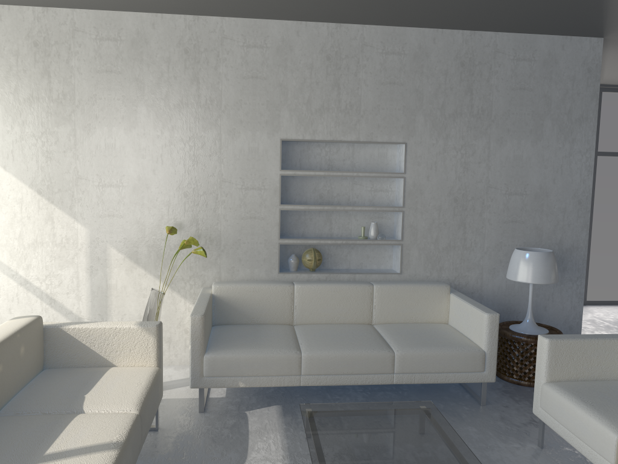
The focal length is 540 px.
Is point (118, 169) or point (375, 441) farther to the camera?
point (118, 169)

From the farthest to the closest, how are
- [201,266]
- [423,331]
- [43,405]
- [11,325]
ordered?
[201,266], [423,331], [11,325], [43,405]

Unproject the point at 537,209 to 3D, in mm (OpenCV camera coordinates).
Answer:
(1762, -175, 4128)

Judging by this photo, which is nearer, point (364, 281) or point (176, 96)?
point (176, 96)

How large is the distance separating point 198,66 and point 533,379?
3.18 m

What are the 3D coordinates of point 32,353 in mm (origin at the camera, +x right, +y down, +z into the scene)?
(-1365, 600, 2641)

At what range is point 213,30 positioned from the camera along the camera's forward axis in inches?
147

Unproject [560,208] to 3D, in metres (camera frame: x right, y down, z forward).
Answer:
(1.95, -0.18, 4.15)

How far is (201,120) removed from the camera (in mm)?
3789

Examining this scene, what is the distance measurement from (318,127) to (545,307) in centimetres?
227

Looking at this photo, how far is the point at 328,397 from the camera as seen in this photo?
3.43m

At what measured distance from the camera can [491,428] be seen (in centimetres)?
305

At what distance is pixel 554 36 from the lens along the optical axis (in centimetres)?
401

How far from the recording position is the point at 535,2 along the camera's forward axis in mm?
3293

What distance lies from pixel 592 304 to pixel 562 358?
13.0 ft

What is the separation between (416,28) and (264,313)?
232cm

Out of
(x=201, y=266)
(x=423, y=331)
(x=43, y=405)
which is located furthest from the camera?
(x=201, y=266)

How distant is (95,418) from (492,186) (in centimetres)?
314

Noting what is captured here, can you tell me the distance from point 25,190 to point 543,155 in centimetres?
379

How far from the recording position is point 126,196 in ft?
12.4

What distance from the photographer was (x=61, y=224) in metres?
3.76

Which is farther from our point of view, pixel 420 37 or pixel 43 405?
pixel 420 37

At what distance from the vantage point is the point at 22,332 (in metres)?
2.53
